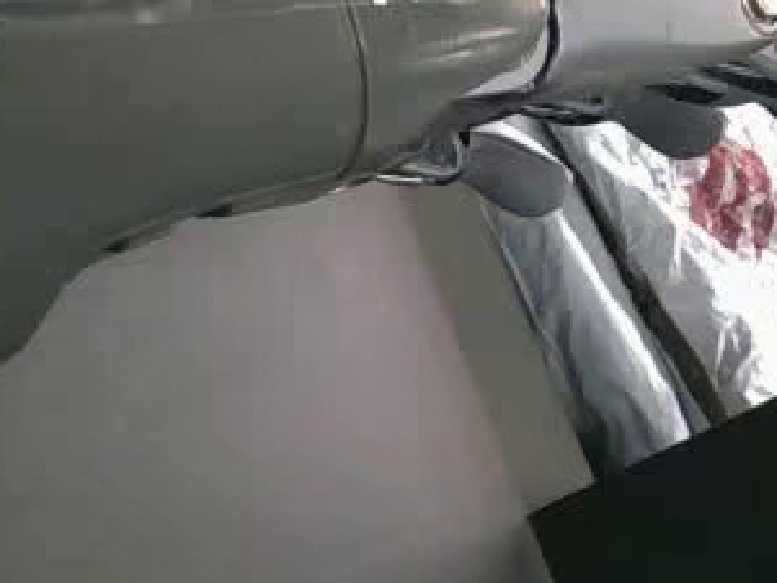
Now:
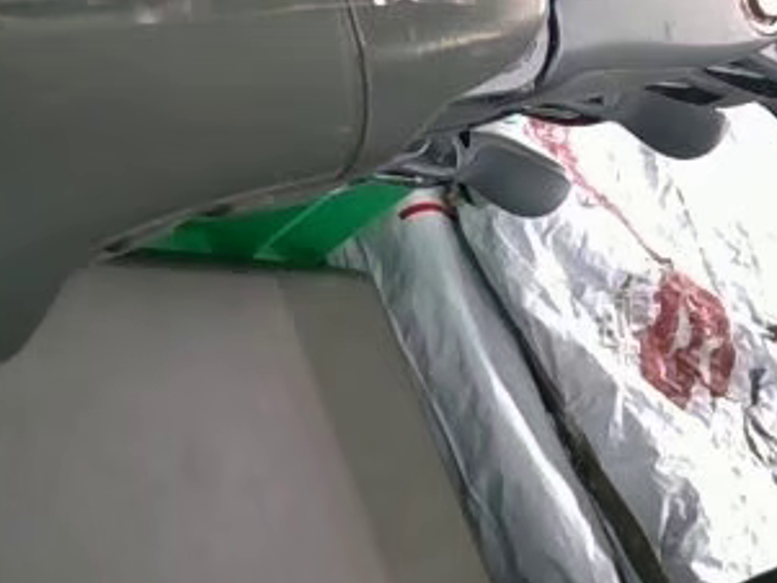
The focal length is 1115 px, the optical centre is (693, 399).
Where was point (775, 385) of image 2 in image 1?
out of view
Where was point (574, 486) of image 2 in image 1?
[636, 321]
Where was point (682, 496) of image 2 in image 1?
[736, 331]
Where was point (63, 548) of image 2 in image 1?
[217, 329]
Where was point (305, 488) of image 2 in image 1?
[404, 304]
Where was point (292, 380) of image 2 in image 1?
[386, 209]
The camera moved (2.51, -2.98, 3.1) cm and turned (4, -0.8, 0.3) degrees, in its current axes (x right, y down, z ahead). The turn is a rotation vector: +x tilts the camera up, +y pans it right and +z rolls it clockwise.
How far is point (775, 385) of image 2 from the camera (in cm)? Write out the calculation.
In image 1: out of view, so can't triangulate
Estimated depth: about 47.1 cm
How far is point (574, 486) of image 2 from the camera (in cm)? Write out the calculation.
In image 1: (636, 321)
Lens distortion: small
Without the rotation = (636, 321) rotated by (-4, 0.8, -0.3) degrees = (652, 399)
Parallax in y = 399 - 486 = -87 px
Pixels from centre = 399 - 399 = 0 px
Depth = (focal length * move down - pixels from centre * move ahead) / parallax = (1115 * (-2.98) - 0 * 3.1) / (-87) = (-3322.7 - 0) / (-87) = -3322.7 / (-87) = 38.2 cm
